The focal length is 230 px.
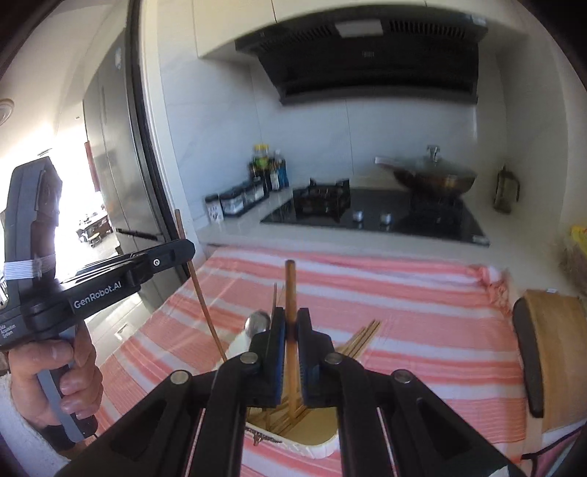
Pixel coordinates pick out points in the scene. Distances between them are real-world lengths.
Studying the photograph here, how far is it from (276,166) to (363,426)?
3.712 ft

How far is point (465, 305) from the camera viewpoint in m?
0.377

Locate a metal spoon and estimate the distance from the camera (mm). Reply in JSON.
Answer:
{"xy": [257, 324], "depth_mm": 289}

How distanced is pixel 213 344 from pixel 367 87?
101.6cm

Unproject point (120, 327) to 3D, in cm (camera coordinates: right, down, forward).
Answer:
(-176.2, 76.9, 176.2)

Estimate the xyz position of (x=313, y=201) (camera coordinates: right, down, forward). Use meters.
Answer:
(0.088, -0.191, 0.812)

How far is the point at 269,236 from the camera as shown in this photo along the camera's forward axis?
0.681 m

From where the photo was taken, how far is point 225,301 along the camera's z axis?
53.1cm

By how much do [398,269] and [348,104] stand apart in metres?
0.798

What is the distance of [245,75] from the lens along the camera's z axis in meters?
0.885

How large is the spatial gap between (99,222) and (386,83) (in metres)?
6.014

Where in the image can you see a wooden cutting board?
(557, 351)

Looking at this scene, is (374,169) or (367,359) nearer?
(367,359)

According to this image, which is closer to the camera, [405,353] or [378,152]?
[405,353]

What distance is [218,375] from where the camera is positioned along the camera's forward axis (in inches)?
2.71

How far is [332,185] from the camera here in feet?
2.868

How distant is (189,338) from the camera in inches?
17.13

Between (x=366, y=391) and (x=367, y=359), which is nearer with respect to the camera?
(x=366, y=391)

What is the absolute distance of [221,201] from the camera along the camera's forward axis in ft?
2.752
